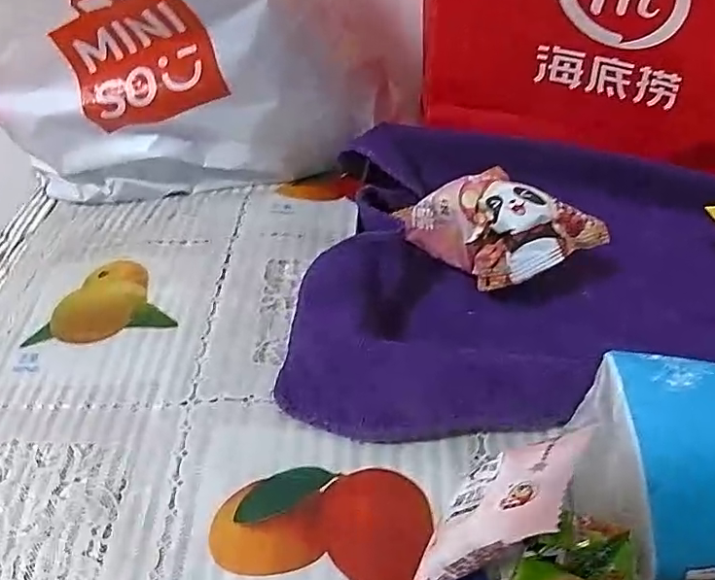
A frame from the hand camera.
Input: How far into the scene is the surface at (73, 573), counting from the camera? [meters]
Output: Roughly 0.19 meters.
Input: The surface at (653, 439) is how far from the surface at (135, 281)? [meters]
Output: Roughly 0.27 meters.
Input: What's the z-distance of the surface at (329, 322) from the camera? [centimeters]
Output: Roughly 24 centimeters.
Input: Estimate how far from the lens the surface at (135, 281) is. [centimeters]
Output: Roughly 32 centimeters.
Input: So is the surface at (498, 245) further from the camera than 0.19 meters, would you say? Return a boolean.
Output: True
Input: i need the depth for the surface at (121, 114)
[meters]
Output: Roughly 0.34 meters.
